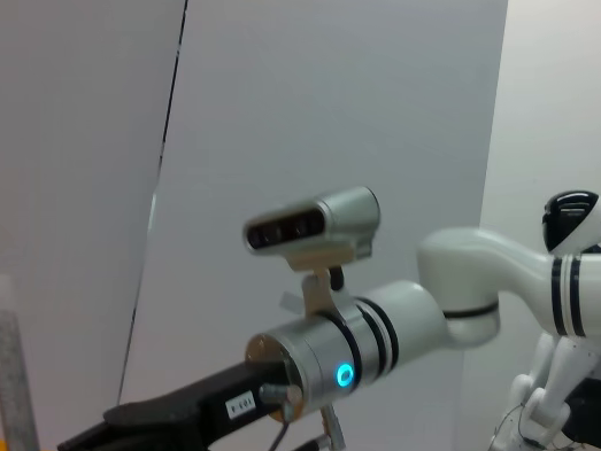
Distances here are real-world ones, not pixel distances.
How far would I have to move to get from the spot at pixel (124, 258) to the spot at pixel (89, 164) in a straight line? approx. 141 millimetres
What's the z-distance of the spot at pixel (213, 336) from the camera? approx. 847 millimetres
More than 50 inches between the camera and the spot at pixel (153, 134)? nope
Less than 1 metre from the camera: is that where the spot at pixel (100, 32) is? yep
